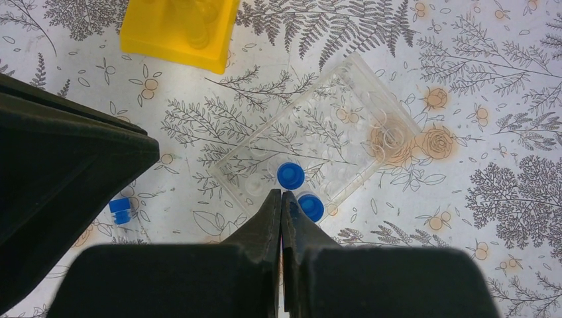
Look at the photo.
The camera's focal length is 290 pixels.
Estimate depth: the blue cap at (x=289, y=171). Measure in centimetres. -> 13.5
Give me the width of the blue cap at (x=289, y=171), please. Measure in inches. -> 0.5
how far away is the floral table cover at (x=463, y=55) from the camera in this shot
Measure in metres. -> 0.254
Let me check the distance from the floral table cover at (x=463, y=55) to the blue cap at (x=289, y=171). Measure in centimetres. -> 22.1
